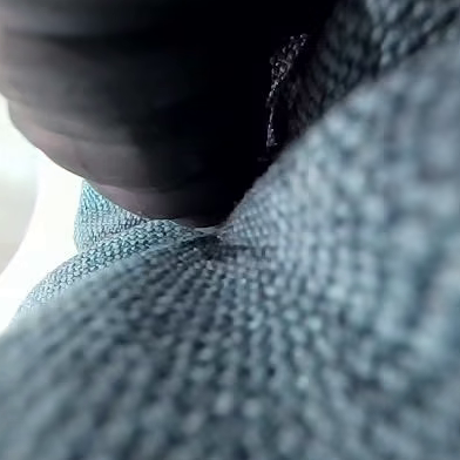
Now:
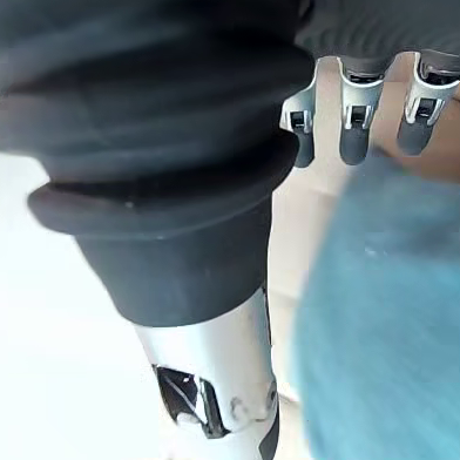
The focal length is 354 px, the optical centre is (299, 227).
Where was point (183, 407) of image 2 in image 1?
moved
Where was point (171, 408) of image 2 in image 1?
moved
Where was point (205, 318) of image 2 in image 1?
moved
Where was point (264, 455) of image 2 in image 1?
moved
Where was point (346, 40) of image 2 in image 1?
moved
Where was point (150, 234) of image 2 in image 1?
moved
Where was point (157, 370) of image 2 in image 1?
moved
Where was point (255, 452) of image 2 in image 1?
moved
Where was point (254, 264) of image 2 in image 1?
on the gripper
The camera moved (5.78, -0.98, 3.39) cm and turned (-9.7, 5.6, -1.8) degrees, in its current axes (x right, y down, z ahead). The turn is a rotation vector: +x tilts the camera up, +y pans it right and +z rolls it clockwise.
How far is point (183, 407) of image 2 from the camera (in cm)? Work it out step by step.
Match in image 1: it moved, so can't triangulate
Estimated depth ≈ 9.1 cm
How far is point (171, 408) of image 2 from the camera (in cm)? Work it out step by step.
Match in image 1: it moved, so can't triangulate
Estimated depth ≈ 9.2 cm
